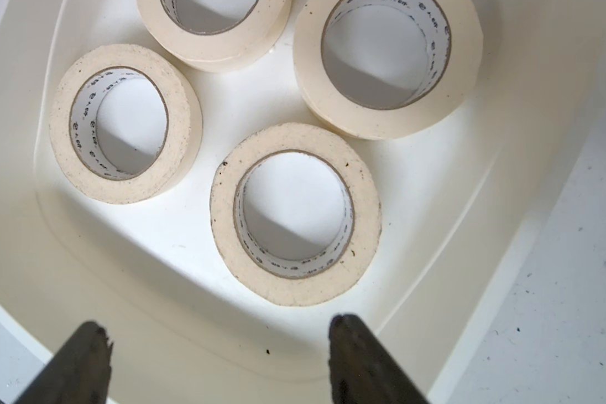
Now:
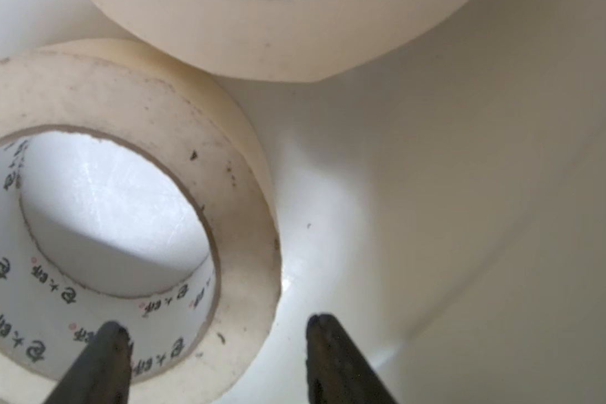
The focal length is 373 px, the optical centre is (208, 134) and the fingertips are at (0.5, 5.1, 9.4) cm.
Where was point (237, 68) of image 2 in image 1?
[365, 134]
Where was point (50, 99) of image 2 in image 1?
[294, 139]
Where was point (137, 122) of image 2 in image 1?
[326, 150]
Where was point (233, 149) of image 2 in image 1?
[363, 164]
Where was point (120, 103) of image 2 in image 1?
[320, 142]
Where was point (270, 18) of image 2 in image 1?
[378, 117]
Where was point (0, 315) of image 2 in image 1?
[245, 240]
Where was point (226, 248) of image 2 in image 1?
[358, 205]
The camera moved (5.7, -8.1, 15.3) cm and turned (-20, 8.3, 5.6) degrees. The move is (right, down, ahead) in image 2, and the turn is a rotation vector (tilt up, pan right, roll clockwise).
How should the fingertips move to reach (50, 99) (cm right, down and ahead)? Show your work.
In image 1: (294, 139)
Lens distortion: small
Without the rotation = (294, 139) rotated by (20, -8.3, -5.6) degrees = (235, -1)
Shift in x = 235 − 50 = 185 px
Pixels from centre = 235 − 208 = 27 px
Depth = (focal length × move right − pixels from centre × move ahead) / shift = (373 × 5.7 − 27 × 15.3) / 185 = (2126.1 − 413.1) / 185 = 1713 / 185 = 9.3 cm
Right of the camera = (x − centre x) × depth / focal length = (50 − 208) × 9.3 / 373 = -3.9 cm
Down from the camera = (y − centre y) × depth / focal length = (99 − 134) × 9.3 / 373 = -0.9 cm
Offset = (right, down, depth) − fingertips = (-3.9, -0.9, 9.3) − (0.5, 5.1, 9.4) = (-4.4, -6.0, -0.1) cm
Is that point where the fingertips would close? no
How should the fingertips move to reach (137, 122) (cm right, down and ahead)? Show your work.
In image 1: (326, 150)
Lens distortion: small
Without the rotation = (326, 150) rotated by (20, -8.3, -5.6) degrees = (267, 8)
Shift in x = 267 − 137 = 130 px
Pixels from centre = 267 − 208 = 59 px
Depth = (focal length × move right − pixels from centre × move ahead) / shift = (373 × 5.7 − 59 × 15.3) / 130 = (2126.1 − 902.7) / 130 = 1223.4 / 130 = 9.4 cm
Right of the camera = (x − centre x) × depth / focal length = (137 − 208) × 9.4 / 373 = -1.8 cm
Down from the camera = (y − centre y) × depth / focal length = (122 − 134) × 9.4 / 373 = -0.3 cm
Offset = (right, down, depth) − fingertips = (-1.8, -0.3, 9.4) − (0.5, 5.1, 9.4) = (-2.3, -5.4, 0.0) cm
Is that point where the fingertips would close? no
